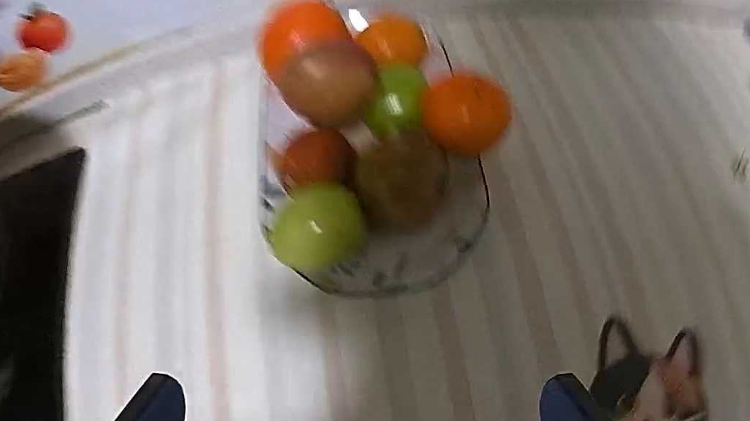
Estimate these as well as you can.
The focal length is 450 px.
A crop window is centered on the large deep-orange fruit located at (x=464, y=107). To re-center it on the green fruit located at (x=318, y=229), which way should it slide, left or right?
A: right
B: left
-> B: left
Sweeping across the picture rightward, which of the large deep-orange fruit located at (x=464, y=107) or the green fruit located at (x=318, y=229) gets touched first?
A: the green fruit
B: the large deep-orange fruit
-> A: the green fruit
